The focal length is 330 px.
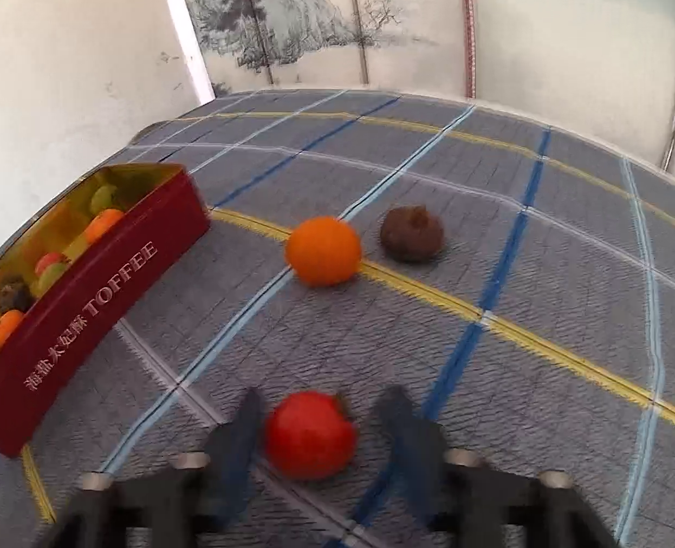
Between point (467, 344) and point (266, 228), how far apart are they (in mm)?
148

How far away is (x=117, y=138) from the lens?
1.338 m

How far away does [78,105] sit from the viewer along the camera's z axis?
1.094 m

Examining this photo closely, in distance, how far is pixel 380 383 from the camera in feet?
0.431

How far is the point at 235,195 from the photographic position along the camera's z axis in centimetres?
26.4

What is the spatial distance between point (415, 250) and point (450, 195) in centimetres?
8.1

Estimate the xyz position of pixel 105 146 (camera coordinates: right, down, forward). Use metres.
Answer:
(-1.150, -0.687, 1.305)

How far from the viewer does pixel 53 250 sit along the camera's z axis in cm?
25.1

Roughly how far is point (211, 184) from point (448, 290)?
0.234 m

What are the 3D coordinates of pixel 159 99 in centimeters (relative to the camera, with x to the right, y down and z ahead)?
(-92.8, -97.0, 143.1)

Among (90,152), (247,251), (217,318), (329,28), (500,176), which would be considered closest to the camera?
(217,318)

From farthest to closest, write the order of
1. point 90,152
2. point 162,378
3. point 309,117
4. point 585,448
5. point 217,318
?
point 90,152
point 309,117
point 217,318
point 162,378
point 585,448

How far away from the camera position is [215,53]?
134.5 cm

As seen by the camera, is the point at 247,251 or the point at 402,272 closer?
the point at 402,272

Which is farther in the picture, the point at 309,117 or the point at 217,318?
the point at 309,117

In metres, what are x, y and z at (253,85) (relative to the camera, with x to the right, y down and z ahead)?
(-0.381, -0.910, 1.374)

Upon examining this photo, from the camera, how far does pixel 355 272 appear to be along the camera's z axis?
0.558 feet

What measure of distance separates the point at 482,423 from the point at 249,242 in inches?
6.75

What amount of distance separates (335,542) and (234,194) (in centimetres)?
25.4

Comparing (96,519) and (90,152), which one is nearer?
(96,519)

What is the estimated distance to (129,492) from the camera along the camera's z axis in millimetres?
54

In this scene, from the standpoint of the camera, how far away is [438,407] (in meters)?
0.120

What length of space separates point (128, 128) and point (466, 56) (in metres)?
1.574
